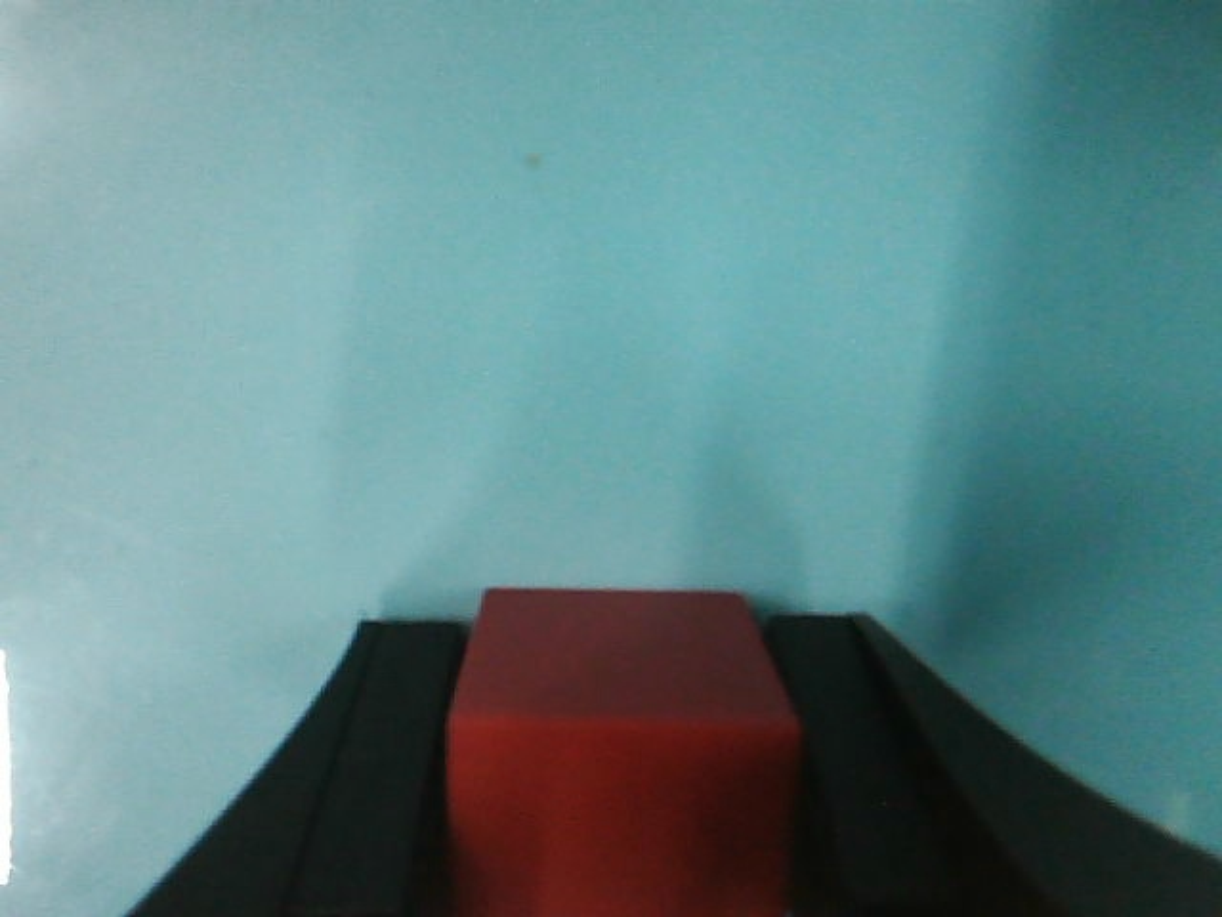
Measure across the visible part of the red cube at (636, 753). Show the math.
Actual span ≈ 3.4 cm
Edge pixels: (449, 753), (799, 753)
Span in pixels = 799 - 449 = 350 px
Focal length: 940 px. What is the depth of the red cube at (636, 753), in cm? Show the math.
Depth = focal length × actual span / span in pixels = 940 × 3.4 / 350 = 9.1 cm
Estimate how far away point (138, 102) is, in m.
0.12
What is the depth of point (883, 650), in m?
0.10
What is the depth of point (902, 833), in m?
0.08
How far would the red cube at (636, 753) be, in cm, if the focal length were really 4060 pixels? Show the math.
Depth = focal length × actual span / span in pixels = 4060 × 3.4 / 350 = 39.4 cm
